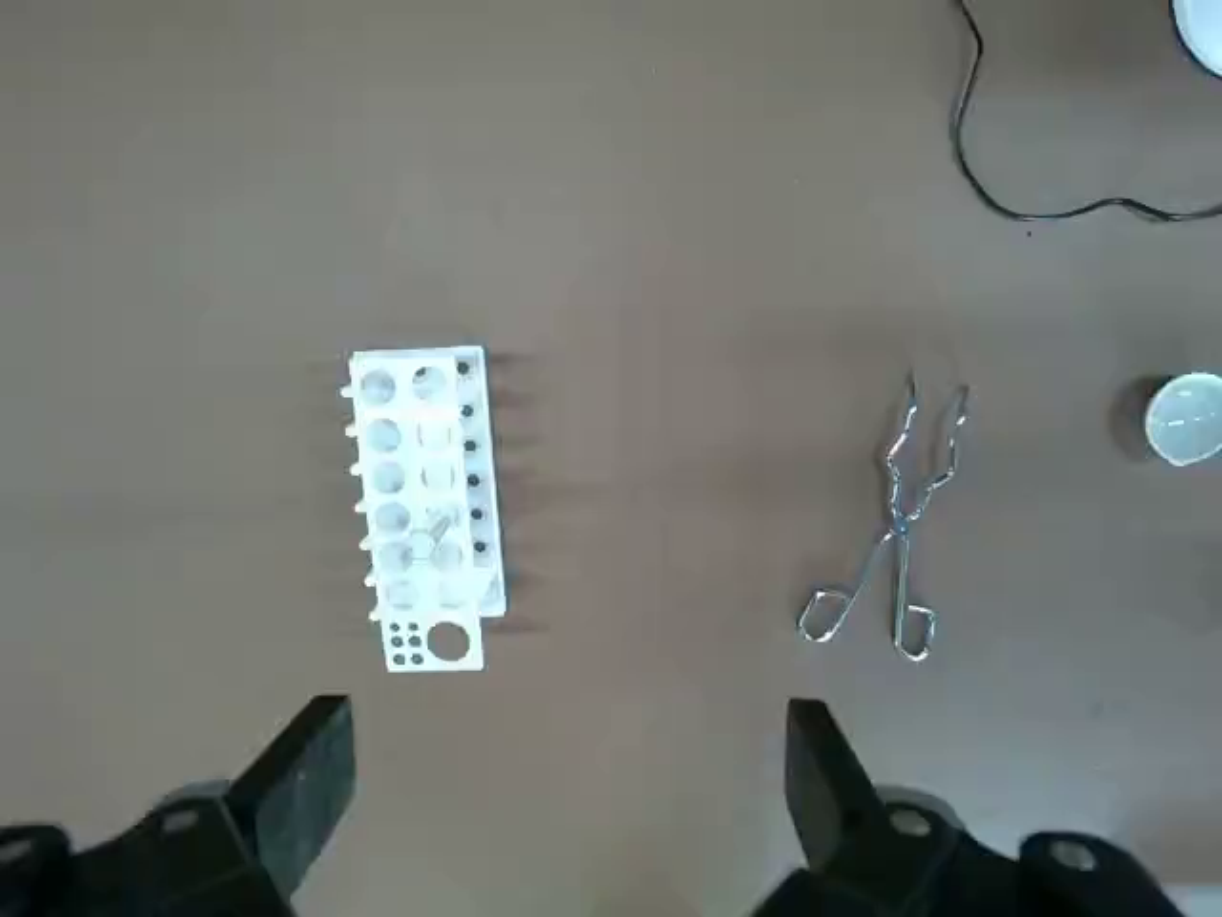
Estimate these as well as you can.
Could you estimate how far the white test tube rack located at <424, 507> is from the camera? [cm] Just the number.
50.0

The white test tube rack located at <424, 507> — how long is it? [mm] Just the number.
225

